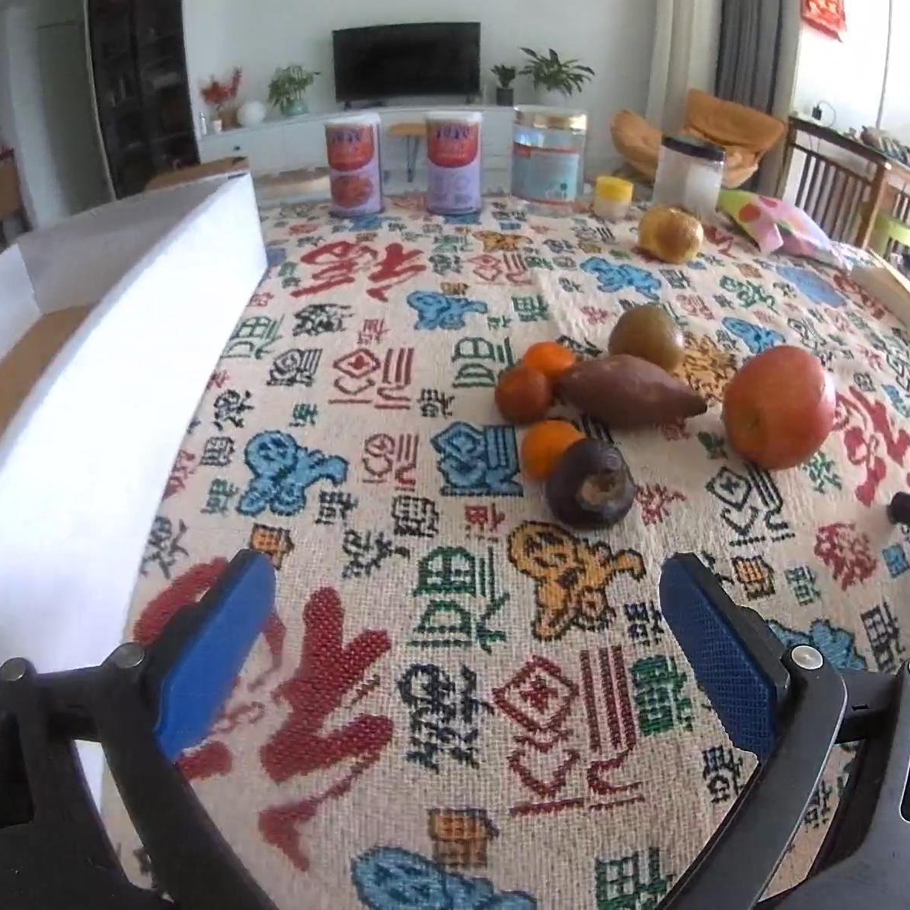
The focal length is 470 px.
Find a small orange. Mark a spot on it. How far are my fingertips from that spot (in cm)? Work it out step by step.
Where the fingertips would meet: at (463, 544), depth ~ 13.1 cm
Small orange: at (548, 446), depth ~ 22.2 cm
Ahead = object depth - fingertip depth = 22.2 - 13.1 = 9.1 cm
Right of the fingertips ~ 4.0 cm
Down from the fingertips ~ -2.2 cm
Total distance = sqrt(ahead**2 + right**2 + down**2) = sqrt(9.1**2 + 4.0**2 + (-2.2)**2) = 10.2 cm
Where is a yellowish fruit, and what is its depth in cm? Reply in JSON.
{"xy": [672, 235], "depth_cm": 40.9}
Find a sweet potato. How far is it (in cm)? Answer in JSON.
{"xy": [628, 393], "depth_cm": 23.9}
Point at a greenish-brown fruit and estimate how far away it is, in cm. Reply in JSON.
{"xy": [647, 337], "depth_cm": 26.5}
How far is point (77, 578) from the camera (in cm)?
13.8
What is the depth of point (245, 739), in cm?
13.6
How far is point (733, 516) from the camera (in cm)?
21.3
